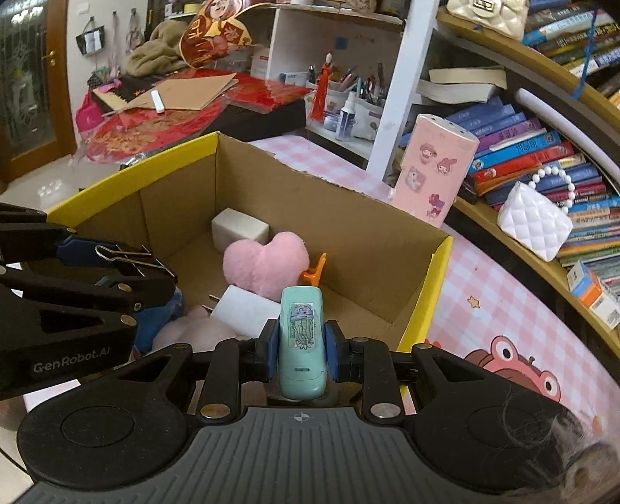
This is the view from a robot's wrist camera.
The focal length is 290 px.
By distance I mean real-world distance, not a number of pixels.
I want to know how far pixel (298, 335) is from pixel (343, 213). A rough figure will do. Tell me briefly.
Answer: distance from pixel (298, 335) to pixel (343, 213) is roughly 13 centimeters
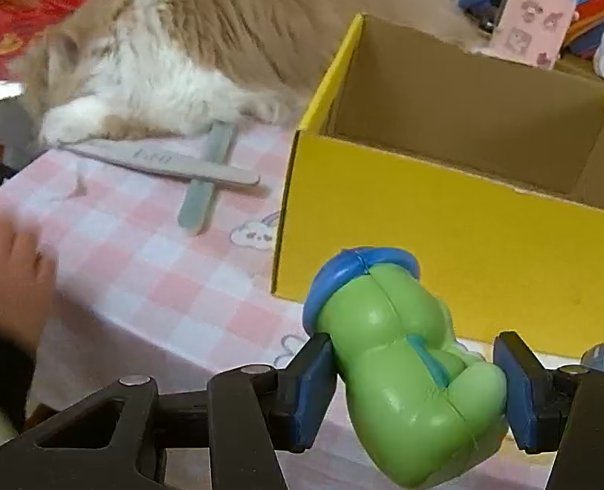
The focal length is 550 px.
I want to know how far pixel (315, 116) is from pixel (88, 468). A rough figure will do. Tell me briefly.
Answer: distance from pixel (315, 116) to pixel (88, 468) is roughly 25 centimeters
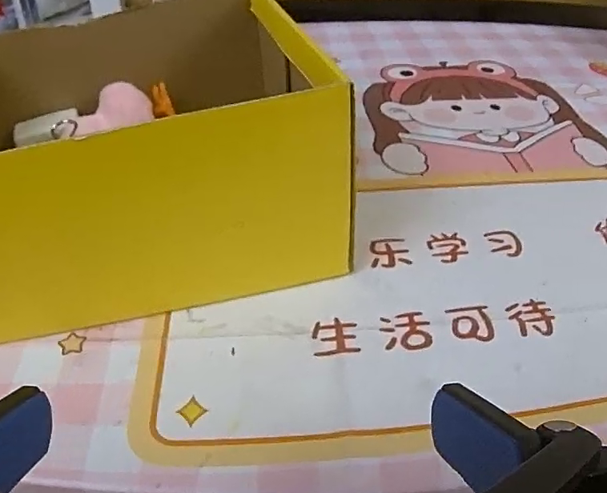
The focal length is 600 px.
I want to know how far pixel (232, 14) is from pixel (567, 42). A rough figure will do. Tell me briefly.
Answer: distance from pixel (232, 14) to pixel (567, 42) is roughly 45 centimeters
